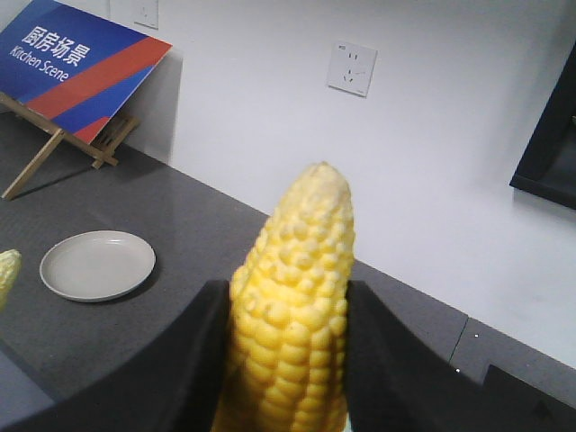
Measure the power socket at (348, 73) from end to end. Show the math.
Physical span ≈ 8.7 cm
Edge pixels: (344, 90), (356, 45)
Span in the image = √((356 - 344)² + (90 - 45)²) = 47 px
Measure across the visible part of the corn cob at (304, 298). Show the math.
Physical span ≈ 2.8 cm
Edge pixels: (230, 295), (346, 300)
Span in the image = √((346 - 230)² + (300 - 295)²) = 116 px
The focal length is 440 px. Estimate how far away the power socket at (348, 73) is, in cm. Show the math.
Distance from the camera = focal length × physical span / span in the image = 440 × 8.7 / 47 = 81.4 cm
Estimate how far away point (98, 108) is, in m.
1.02
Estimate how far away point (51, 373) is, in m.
0.66
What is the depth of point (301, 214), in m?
0.10
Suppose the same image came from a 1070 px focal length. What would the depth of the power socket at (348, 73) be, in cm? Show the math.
Distance from the camera = focal length × physical span / span in the image = 1070 × 8.7 / 47 = 198.1 cm
